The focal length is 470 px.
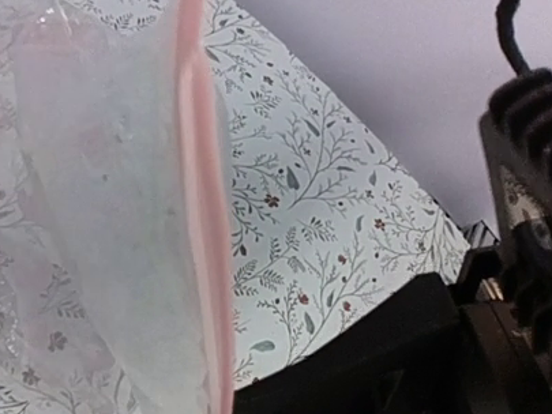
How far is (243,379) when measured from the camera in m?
0.388

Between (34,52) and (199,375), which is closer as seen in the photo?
(199,375)

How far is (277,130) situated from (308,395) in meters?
0.487

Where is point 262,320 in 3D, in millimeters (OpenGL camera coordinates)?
(-12, -107, -429)

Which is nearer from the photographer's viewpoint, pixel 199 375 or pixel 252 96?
pixel 199 375

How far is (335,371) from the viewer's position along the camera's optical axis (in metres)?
0.122

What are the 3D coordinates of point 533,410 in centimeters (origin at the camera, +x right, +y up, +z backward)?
(6.4, -4.9, -9.5)

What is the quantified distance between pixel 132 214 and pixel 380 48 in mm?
474

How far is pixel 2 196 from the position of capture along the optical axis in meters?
0.354

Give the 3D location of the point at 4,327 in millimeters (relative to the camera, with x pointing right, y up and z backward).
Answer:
(-204, -94, -304)

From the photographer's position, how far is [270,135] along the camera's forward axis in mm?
575

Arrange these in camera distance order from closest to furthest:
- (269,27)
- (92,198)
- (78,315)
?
(78,315) < (92,198) < (269,27)

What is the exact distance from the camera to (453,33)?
61.3 cm

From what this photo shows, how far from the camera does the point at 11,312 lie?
0.312 metres

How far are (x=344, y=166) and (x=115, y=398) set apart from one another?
417 millimetres

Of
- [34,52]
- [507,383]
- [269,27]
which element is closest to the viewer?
[507,383]

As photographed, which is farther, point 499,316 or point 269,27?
point 269,27

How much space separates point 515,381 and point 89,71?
507 mm

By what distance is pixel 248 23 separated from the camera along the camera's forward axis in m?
0.696

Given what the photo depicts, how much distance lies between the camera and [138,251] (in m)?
0.401

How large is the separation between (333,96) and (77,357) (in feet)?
1.751

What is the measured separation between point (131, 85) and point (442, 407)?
1.550 ft

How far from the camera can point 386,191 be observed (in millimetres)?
641
